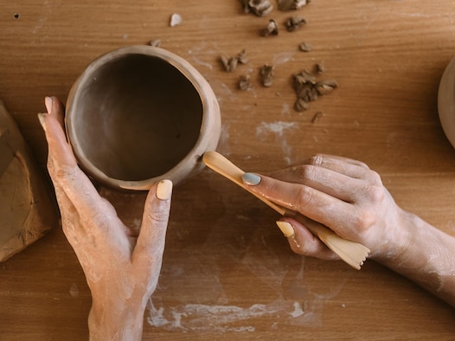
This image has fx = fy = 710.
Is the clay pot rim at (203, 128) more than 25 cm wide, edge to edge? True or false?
False
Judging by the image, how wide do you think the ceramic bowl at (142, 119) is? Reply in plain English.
The ceramic bowl at (142, 119): about 13.3 cm.
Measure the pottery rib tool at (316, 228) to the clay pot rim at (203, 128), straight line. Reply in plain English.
12.9 cm
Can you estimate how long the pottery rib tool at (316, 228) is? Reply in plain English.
16.4 cm end to end.
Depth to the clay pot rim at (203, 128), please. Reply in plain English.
Looks like 59.6 cm.
